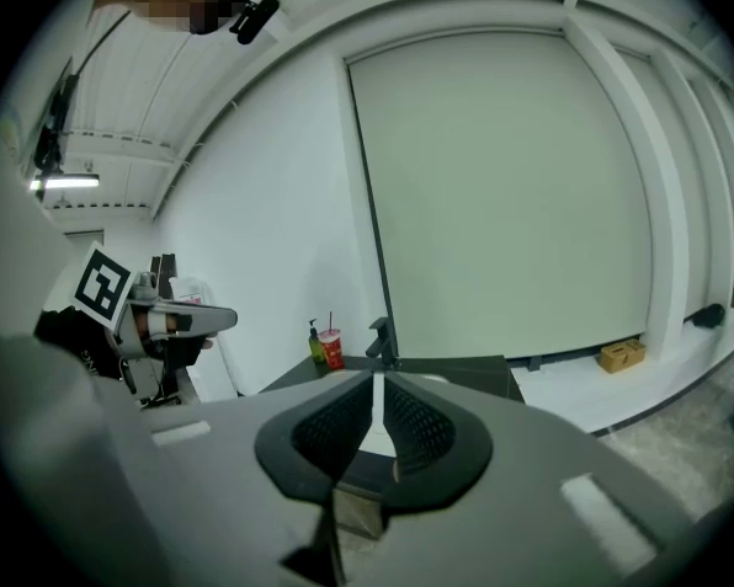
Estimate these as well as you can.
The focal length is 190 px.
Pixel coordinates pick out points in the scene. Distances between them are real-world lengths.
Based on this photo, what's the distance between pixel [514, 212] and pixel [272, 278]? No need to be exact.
1307 millimetres
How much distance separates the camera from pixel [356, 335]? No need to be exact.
864 millimetres
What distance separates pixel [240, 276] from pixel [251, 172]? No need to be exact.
710 millimetres
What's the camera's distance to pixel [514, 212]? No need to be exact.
646 millimetres
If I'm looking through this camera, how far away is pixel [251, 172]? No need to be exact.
988 millimetres
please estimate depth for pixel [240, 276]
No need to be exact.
1181 millimetres
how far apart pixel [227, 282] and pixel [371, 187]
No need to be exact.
1279 millimetres
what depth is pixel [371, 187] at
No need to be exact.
889 millimetres
